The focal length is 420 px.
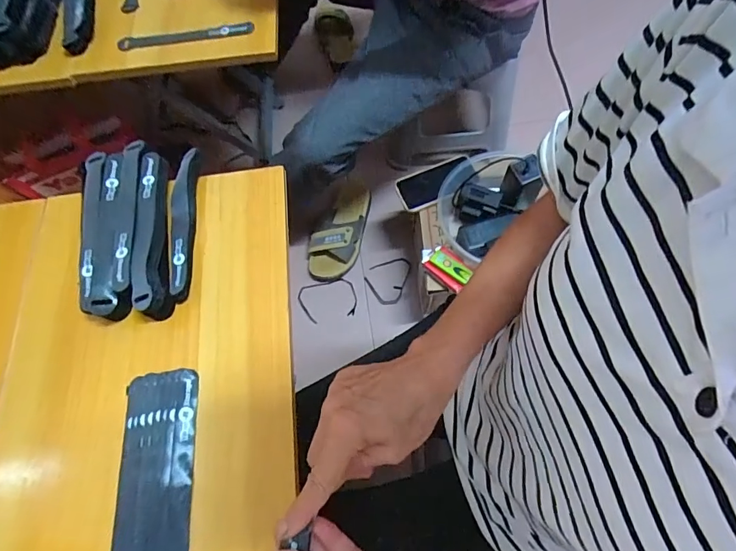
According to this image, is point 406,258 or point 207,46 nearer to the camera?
point 207,46

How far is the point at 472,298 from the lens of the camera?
336 mm

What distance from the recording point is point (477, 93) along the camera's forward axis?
919mm

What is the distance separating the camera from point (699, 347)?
174mm

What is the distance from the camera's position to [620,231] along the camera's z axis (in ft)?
0.667

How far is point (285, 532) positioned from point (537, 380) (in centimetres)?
19.1

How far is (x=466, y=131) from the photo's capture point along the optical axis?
1.016m

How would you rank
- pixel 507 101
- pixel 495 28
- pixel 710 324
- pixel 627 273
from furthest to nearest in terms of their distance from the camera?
pixel 507 101 > pixel 495 28 > pixel 627 273 > pixel 710 324

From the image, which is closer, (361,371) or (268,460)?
(361,371)

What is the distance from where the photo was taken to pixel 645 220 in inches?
7.59

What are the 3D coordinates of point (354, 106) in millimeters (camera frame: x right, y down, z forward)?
(-23, -293, 730)

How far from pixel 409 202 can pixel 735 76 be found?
2.281ft

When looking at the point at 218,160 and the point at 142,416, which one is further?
the point at 218,160

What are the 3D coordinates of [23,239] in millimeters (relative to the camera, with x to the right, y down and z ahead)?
(-450, -48, 552)

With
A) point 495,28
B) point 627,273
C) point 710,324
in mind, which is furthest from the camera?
point 495,28

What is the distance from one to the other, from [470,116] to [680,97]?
0.835m

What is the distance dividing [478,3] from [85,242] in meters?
0.669

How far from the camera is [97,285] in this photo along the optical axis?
0.434m

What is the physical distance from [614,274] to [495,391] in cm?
16.8

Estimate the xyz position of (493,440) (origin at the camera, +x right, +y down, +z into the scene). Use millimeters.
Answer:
(108, 142, 362)

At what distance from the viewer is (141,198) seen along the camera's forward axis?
1.547 ft

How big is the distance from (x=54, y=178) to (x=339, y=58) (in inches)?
31.97

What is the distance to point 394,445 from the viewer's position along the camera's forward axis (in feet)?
0.917
